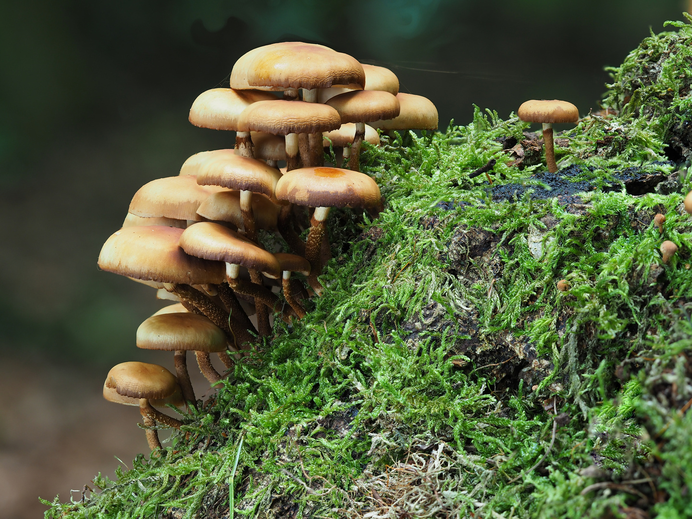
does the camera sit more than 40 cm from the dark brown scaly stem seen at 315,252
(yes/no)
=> No
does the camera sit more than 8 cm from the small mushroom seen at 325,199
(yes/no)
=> Yes
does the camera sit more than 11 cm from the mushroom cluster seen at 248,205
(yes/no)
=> Yes
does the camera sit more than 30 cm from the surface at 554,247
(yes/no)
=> No
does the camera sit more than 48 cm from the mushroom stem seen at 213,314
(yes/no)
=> No
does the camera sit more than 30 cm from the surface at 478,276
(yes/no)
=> No
